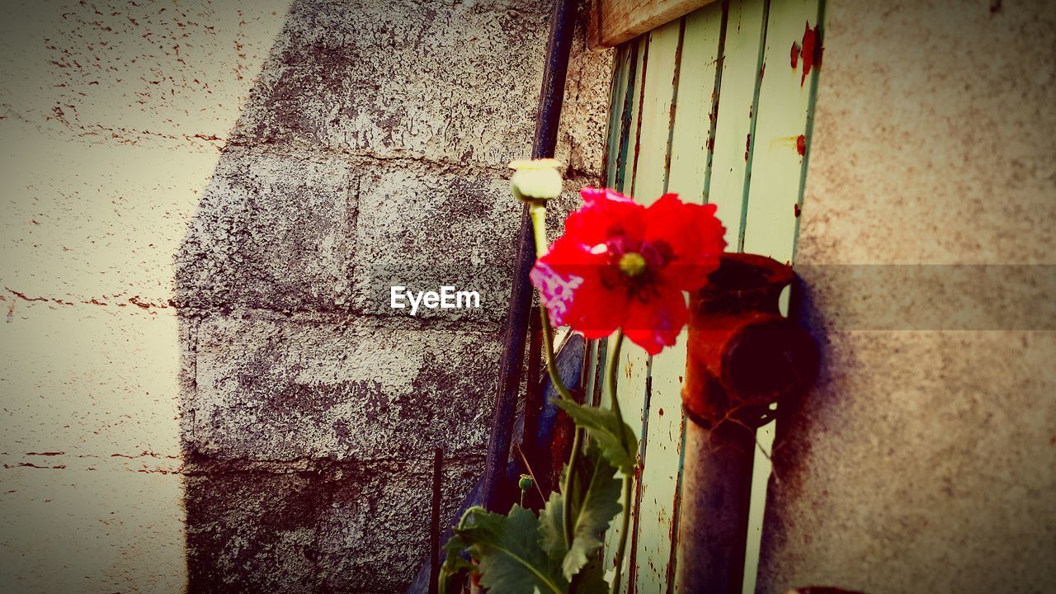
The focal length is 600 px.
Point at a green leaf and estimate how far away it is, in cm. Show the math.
Pixel: (591, 508)
Opposite edges: (570, 579), (596, 443)
Apparent size = √((596 − 570)² + (579 − 443)²) = 138 px
Real size ≈ 8.4 cm
Distance = focal length × real size ÷ apparent size = 600 × 8.4 ÷ 138 = 36.5 cm
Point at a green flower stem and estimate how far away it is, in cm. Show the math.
Pixel: (553, 367)
Opposite edges: (535, 202), (569, 544)
Apparent size = √((569 − 535)² + (544 − 202)²) = 344 px
Real size ≈ 19.8 cm
Distance = focal length × real size ÷ apparent size = 600 × 19.8 ÷ 344 = 34.5 cm
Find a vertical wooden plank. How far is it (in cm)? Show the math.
Pixel: (645, 195)
Opposite edges: (629, 587), (667, 25)
Apparent size = √((667 − 629)² + (587 − 25)²) = 563 px
Real size ≈ 60.1 cm
Distance = focal length × real size ÷ apparent size = 600 × 60.1 ÷ 563 = 64.0 cm
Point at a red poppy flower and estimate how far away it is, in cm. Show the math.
Pixel: (629, 266)
Opposite edges: (542, 296), (723, 233)
Apparent size = √((723 − 542)² + (296 − 233)²) = 192 px
Real size ≈ 9.7 cm
Distance = focal length × real size ÷ apparent size = 600 × 9.7 ÷ 192 = 30.3 cm
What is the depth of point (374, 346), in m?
0.739
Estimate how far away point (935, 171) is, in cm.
28.0
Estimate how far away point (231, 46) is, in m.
0.672
